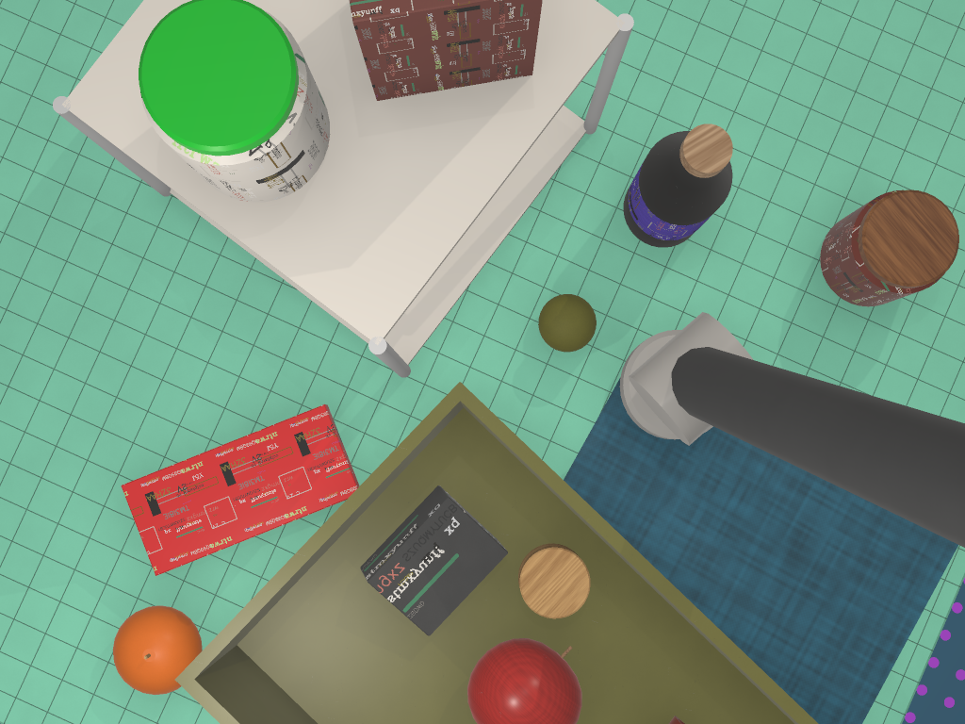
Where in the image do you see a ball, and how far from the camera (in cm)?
(567,322), 110.6 cm

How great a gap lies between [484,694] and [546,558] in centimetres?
10.4

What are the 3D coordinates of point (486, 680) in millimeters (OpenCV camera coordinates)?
(3, 221, 1062)

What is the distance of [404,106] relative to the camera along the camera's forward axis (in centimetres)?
86.8

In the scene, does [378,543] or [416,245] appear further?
[378,543]

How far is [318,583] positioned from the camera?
1.133 metres

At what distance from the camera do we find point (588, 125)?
113.0cm

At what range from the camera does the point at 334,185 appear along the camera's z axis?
0.865 m

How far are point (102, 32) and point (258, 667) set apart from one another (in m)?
0.492

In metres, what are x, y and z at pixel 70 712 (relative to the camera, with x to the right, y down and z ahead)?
(-0.305, 0.259, 1.133)

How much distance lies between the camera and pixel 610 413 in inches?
45.00

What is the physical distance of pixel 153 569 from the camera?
3.735ft

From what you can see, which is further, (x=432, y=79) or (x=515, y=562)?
(x=515, y=562)

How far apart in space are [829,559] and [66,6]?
710 mm

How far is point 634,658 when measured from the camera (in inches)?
44.49

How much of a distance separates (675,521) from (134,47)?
0.527m

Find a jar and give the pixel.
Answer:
(235, 98)

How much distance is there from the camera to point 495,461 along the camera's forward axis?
44.81 inches

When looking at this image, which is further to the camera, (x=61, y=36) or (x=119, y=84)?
(x=61, y=36)
